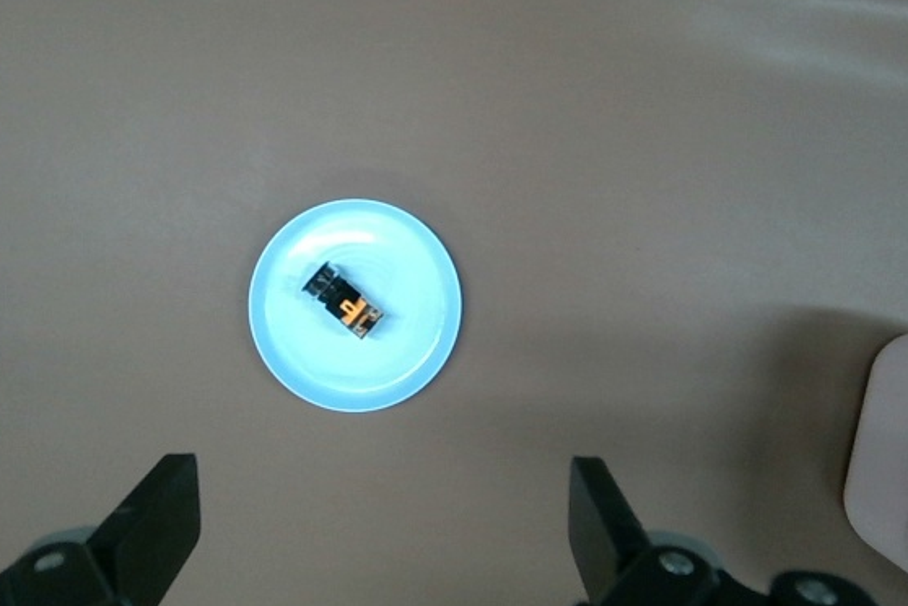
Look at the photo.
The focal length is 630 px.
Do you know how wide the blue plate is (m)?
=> 0.187
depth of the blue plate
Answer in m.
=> 0.566
